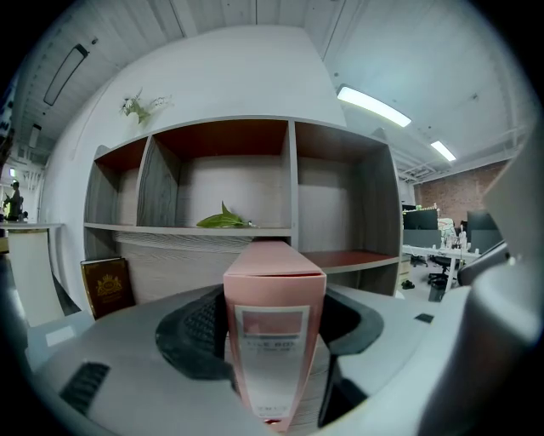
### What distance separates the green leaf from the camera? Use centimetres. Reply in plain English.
The depth at the green leaf is 24.5cm.

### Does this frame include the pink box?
Yes.

